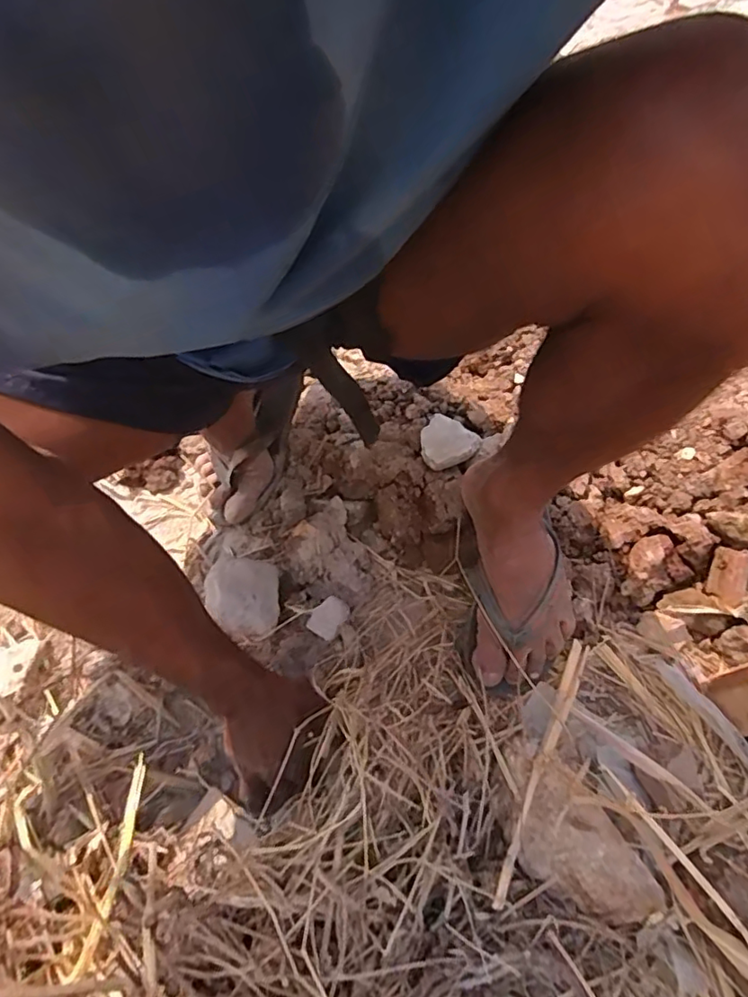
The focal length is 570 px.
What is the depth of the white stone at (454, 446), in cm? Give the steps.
Edges: (422, 427), (467, 462)
Real span ≈ 6.6 cm
Span in pixels = √((467 - 422)² + (462 - 427)²) = 57 px
Depth = focal length · real span / span in pixels = 570 · 6.6 / 57 = 66.0 cm
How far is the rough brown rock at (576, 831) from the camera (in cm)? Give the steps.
Edges: (511, 744), (646, 920)
Real span ≈ 17.8 cm
Span in pixels = √((646 - 511)² + (920 - 744)²) = 222 px
Depth = focal length · real span / span in pixels = 570 · 17.8 / 222 = 45.7 cm
